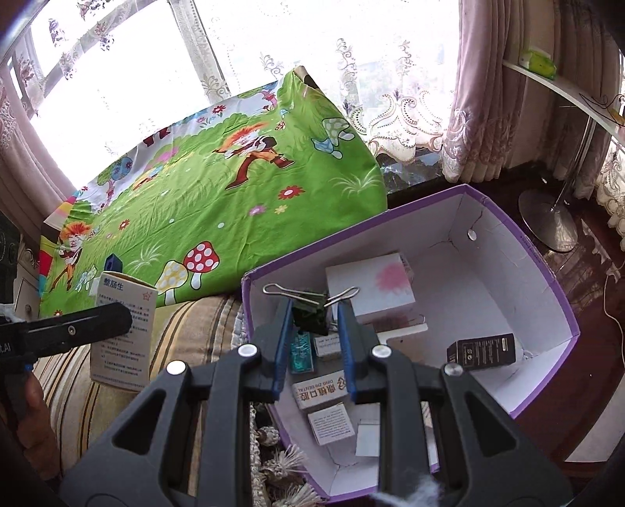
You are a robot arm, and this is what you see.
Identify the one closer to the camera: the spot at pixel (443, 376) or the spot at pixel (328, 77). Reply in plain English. Between the spot at pixel (328, 77) and the spot at pixel (443, 376), the nearer to the camera turns out to be the spot at pixel (443, 376).
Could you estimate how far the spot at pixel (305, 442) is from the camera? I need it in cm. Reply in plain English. The estimated depth of the spot at pixel (305, 442) from the camera is 16.6 cm.
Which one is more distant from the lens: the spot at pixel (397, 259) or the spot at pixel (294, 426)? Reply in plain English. In this photo, of the spot at pixel (397, 259) and the spot at pixel (294, 426), the more distant one is the spot at pixel (397, 259).
